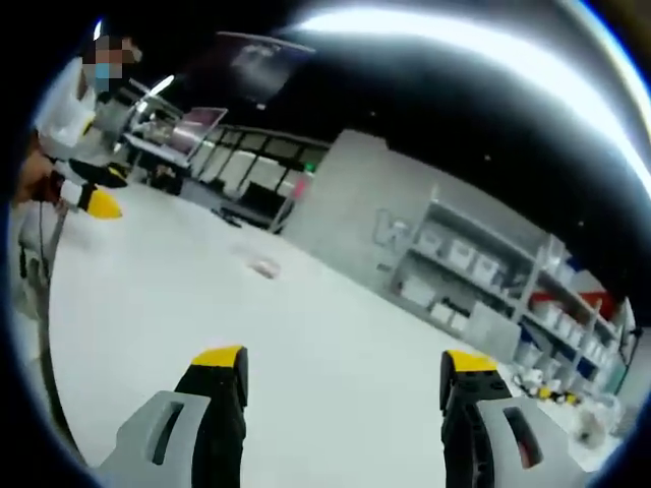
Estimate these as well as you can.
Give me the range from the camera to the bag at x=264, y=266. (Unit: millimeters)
Approximately 461 millimeters
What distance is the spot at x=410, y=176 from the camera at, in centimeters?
Approximately 291.8 centimeters
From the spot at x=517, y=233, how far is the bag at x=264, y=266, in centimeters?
Approximately 342.2 centimeters
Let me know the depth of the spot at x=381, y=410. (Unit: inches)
Approximately 7.6 inches
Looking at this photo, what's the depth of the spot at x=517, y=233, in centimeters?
Approximately 238.9 centimeters
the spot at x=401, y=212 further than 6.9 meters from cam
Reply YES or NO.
NO
